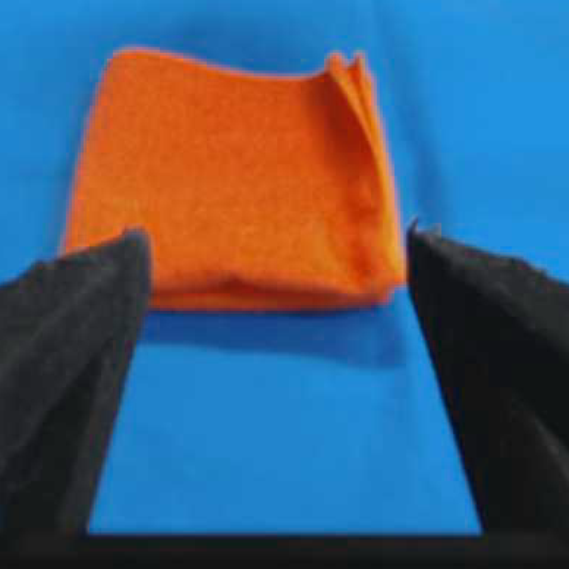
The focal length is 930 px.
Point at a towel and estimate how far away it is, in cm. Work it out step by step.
Position in the image: (255, 178)
Edge pixels: (75, 177), (393, 184)
Apparent span = sqrt((393 - 75)^2 + (184 - 177)^2) = 318 px
True span ≈ 14.8 cm
Distance = focal length * true span / apparent span = 930 * 14.8 / 318 = 43.3 cm
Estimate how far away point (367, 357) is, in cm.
38.8
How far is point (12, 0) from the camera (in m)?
0.547
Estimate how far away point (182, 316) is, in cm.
40.1
